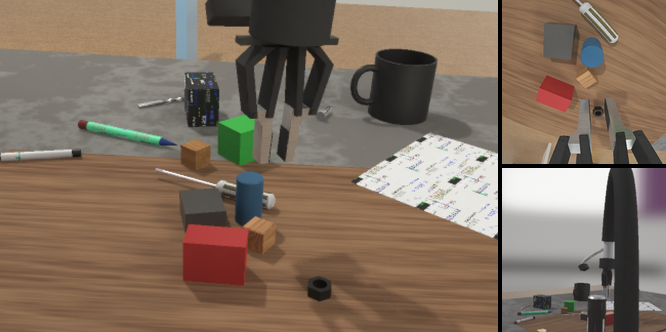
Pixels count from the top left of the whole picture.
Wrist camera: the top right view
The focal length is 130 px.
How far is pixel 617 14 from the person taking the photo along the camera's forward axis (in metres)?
0.158

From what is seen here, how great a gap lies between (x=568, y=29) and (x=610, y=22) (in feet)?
0.199

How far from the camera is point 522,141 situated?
1.498 metres

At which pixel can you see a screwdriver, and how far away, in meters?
(591, 15), 0.147 meters

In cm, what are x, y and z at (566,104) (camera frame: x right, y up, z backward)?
(-2.8, -3.6, -19.7)

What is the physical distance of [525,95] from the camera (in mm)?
244

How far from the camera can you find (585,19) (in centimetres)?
16.6

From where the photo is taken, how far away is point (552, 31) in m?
0.154

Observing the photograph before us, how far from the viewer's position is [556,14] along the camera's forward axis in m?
0.163

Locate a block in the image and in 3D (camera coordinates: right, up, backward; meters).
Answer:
[586, 77], at (0.004, 0.007, -0.188)

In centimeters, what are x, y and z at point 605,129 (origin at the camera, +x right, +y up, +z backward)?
(5.2, -11.3, -28.6)

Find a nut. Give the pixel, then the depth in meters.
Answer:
(599, 113), 0.252 meters

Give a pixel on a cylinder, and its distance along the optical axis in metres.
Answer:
(592, 53), 0.141 metres

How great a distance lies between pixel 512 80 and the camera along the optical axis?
226 millimetres

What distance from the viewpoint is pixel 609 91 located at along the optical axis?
0.747 feet
